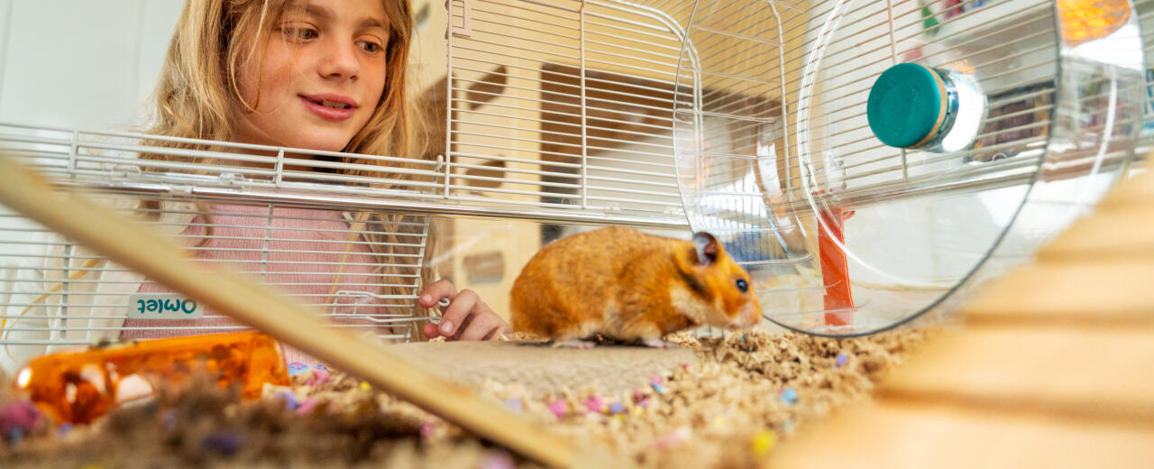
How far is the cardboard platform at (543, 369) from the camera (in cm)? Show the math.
Edges: (395, 352), (696, 361)
Actual size ≈ 13.2 cm
Size in the image = √((696 - 395)² + (361 - 352)²) = 301 px
Focal length ≈ 720 px
Distance from the camera = focal length · actual size / size in the image = 720 · 13.2 / 301 = 31.6 cm
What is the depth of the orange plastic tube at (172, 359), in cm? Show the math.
Edges: (18, 390), (282, 352)
Actual size ≈ 10.6 cm
Size in the image = √((282 - 18)² + (390 - 352)²) = 267 px
Distance from the camera = focal length · actual size / size in the image = 720 · 10.6 / 267 = 28.6 cm
